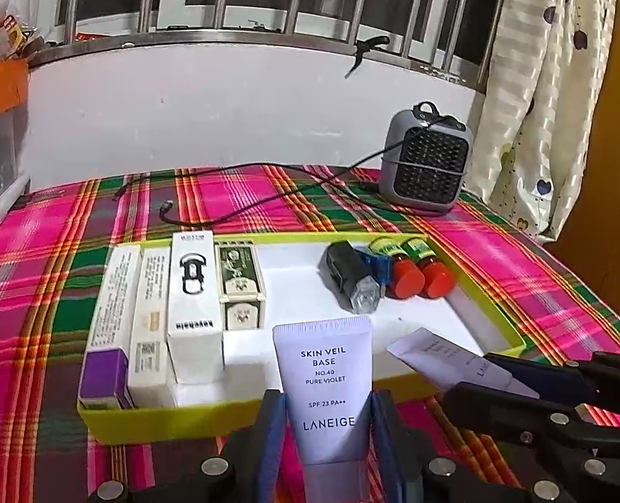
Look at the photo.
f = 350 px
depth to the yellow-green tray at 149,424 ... 142 mm
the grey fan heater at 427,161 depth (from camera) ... 431 mm
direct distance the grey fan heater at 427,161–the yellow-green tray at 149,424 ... 420 mm
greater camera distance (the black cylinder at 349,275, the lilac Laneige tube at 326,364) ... the black cylinder
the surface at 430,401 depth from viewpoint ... 199 mm
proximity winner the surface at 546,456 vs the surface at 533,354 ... the surface at 546,456
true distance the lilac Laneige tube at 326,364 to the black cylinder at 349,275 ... 145 mm
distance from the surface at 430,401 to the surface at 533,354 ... 127 mm
